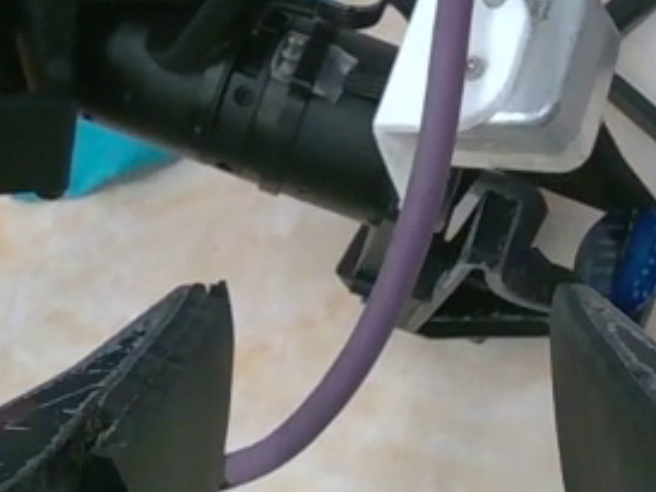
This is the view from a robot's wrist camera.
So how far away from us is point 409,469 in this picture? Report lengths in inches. 17.0 in or so.
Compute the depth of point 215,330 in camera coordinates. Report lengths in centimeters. It's about 13.7 cm away.
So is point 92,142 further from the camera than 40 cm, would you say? Yes
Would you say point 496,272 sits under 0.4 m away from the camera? Yes
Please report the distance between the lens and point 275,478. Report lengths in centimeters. I'd estimate 45.5 cm.
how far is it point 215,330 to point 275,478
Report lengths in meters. Approximately 0.330 m.
